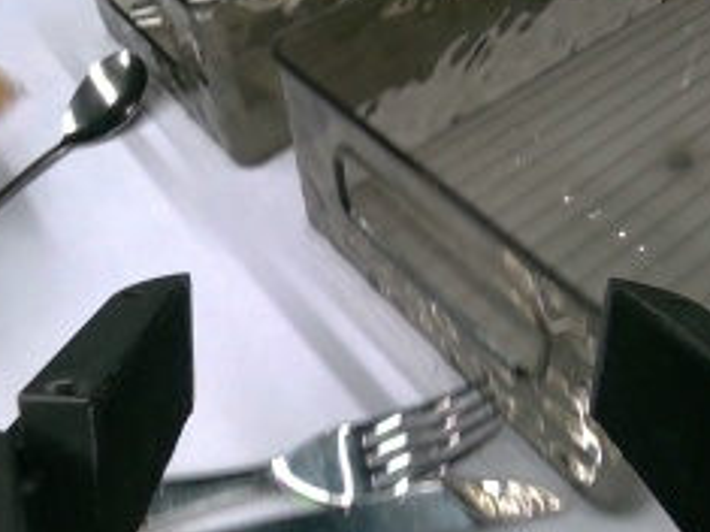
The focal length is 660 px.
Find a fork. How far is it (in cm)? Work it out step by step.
Location: (370, 454)
Endpoints: (313, 438), (333, 505)
Apparent size = √((333 − 313)² + (505 − 438)²) = 70 px
Real size ≈ 2.1 cm
Distance = focal length × real size / apparent size = 660 × 2.1 / 70 = 19.8 cm
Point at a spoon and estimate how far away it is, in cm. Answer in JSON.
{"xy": [104, 104], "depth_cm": 29.8}
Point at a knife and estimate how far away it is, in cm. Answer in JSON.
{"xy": [451, 506], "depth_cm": 18.1}
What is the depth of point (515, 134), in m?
0.271
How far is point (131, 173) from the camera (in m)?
0.285
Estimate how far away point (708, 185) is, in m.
0.243
